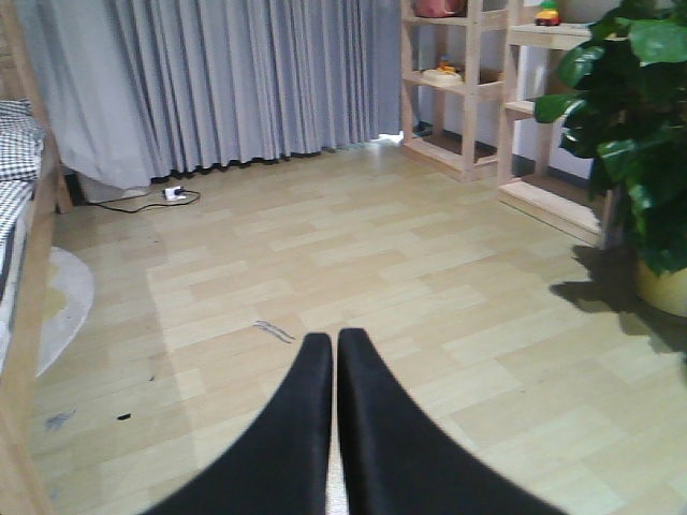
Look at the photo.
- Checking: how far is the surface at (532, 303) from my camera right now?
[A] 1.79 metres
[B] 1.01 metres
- [A] 1.79 metres
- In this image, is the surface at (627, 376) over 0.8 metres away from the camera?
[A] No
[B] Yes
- [B] Yes
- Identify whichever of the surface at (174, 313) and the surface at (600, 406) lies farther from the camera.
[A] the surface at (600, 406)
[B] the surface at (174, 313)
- [B] the surface at (174, 313)
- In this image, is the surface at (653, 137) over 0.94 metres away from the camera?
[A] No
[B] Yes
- [B] Yes
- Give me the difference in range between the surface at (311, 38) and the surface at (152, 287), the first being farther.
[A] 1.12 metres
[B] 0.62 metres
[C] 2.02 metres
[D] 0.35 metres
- [A] 1.12 metres
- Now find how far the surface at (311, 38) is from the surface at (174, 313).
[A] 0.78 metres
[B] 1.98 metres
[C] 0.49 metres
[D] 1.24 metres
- [B] 1.98 metres
